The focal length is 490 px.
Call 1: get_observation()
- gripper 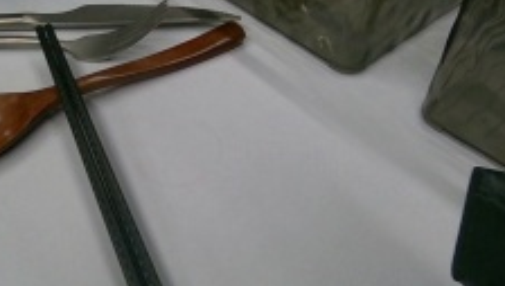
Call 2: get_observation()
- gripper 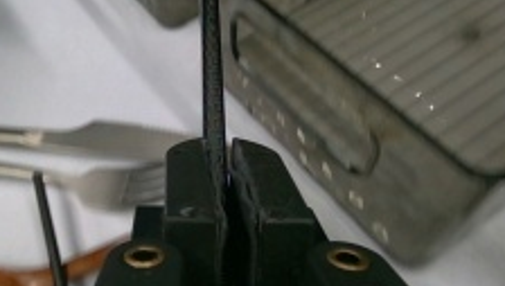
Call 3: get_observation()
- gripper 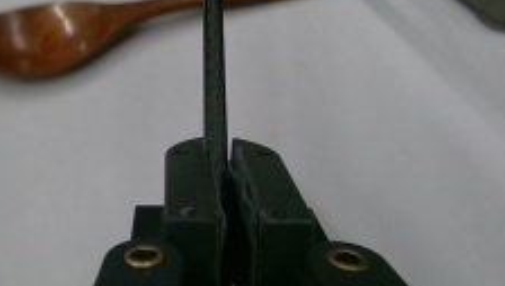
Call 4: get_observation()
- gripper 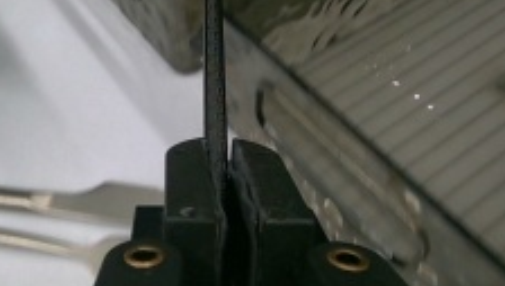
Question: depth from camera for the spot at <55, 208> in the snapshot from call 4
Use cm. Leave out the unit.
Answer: 22.1

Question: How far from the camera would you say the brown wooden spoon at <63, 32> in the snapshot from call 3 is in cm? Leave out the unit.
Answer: 19.5

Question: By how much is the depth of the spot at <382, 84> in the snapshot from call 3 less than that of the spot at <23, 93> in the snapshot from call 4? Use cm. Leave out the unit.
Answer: 6.8

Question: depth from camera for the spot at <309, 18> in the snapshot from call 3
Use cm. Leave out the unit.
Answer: 21.5

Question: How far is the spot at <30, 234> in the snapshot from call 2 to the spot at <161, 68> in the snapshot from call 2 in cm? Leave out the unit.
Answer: 11.4

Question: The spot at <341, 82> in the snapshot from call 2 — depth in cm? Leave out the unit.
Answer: 17.3

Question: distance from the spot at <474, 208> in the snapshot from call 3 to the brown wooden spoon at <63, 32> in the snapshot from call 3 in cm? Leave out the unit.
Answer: 16.4

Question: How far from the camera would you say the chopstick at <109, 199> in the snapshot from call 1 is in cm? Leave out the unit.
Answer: 19.1

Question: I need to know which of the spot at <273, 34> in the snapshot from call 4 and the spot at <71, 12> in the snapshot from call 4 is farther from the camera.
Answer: spot at <71, 12> in the snapshot from call 4

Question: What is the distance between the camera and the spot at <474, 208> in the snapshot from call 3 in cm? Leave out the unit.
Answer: 16.7

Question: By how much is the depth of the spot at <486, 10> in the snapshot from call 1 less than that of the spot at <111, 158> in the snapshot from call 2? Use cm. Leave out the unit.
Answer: 4.5

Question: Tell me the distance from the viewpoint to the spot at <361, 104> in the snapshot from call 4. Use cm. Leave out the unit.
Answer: 26.3

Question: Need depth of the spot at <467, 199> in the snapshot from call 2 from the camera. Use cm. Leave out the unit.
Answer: 15.7

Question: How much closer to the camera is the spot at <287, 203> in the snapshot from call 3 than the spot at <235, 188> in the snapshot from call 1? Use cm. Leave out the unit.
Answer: 13.1

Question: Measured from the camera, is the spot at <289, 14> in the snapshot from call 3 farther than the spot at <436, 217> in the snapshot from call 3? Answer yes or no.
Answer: Yes

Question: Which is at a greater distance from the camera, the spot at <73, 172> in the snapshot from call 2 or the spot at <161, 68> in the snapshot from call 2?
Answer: spot at <161, 68> in the snapshot from call 2

